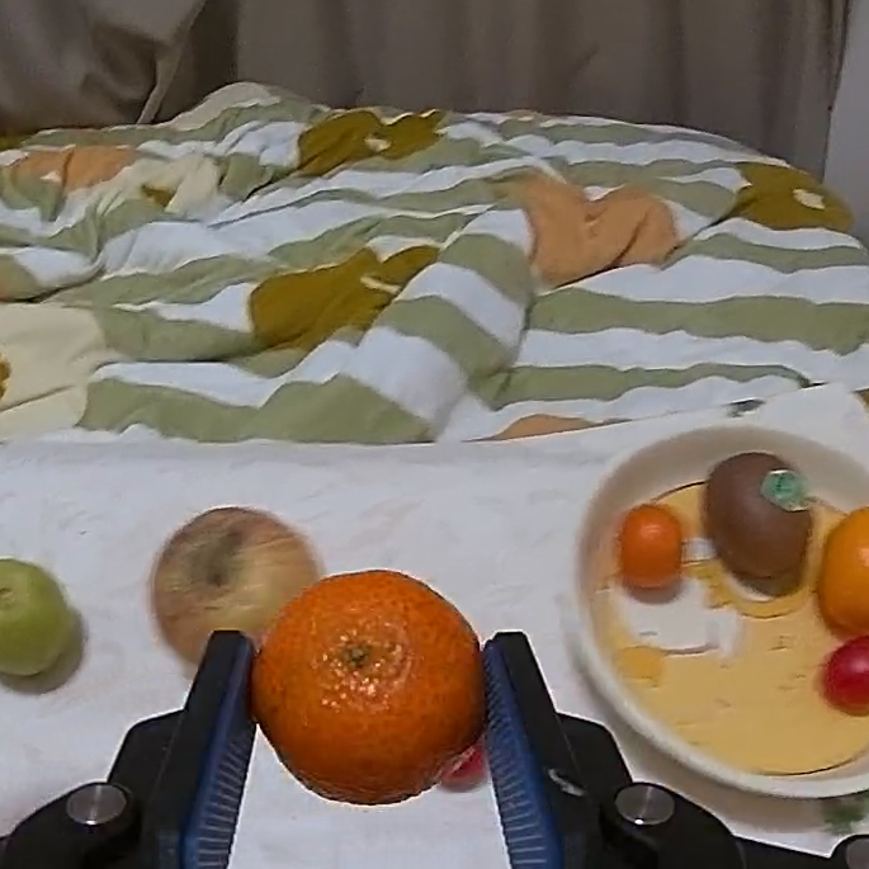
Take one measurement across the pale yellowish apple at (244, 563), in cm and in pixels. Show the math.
Physical size ≈ 6.7 cm
Edge pixels: (158, 631), (291, 527)
Size in the image = sqrt((291 - 158)^2 + (631 - 527)^2) = 169 px
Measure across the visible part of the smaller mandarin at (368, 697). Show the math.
Physical size ≈ 3.6 cm
Edge pixels: (368, 570), (368, 806)
Size in the image = 806 - 570 = 236 px
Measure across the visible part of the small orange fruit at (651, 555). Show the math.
Physical size ≈ 3.8 cm
Edge pixels: (651, 504), (651, 593)
Size in the image = 593 - 504 = 89 px
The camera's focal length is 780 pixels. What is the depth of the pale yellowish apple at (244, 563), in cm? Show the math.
Depth = focal length * physical size / size in the image = 780 * 6.7 / 169 = 30.9 cm
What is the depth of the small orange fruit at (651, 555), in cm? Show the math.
Depth = focal length * physical size / size in the image = 780 * 3.8 / 89 = 33.3 cm
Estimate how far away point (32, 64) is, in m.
1.190
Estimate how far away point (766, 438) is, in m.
0.359
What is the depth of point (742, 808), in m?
0.259
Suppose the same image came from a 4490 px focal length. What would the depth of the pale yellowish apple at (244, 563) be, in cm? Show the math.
Depth = focal length * physical size / size in the image = 4490 * 6.7 / 169 = 178.0 cm
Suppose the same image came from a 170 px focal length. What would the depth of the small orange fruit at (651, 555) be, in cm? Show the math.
Depth = focal length * physical size / size in the image = 170 * 3.8 / 89 = 7.3 cm
